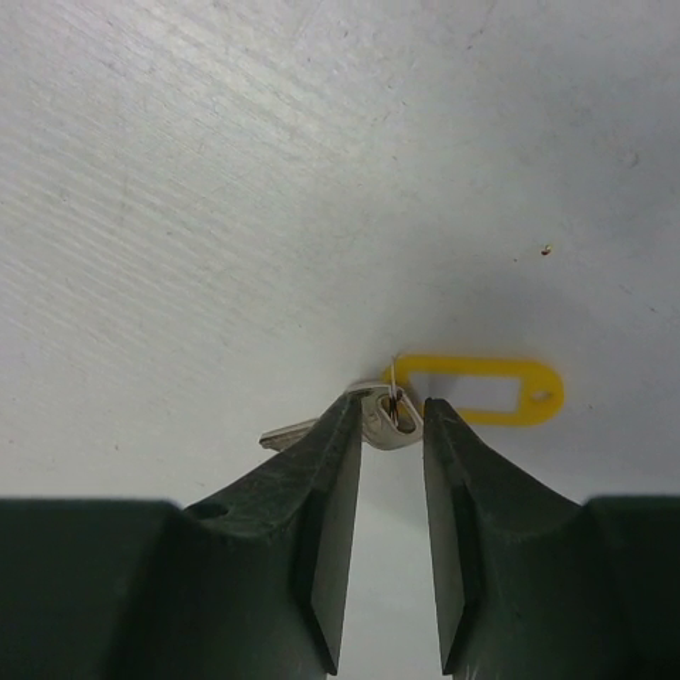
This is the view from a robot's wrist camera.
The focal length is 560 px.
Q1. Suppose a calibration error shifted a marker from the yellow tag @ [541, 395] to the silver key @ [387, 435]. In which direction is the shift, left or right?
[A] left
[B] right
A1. [A]

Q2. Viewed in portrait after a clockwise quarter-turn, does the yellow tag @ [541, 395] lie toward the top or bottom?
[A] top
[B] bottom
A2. [B]

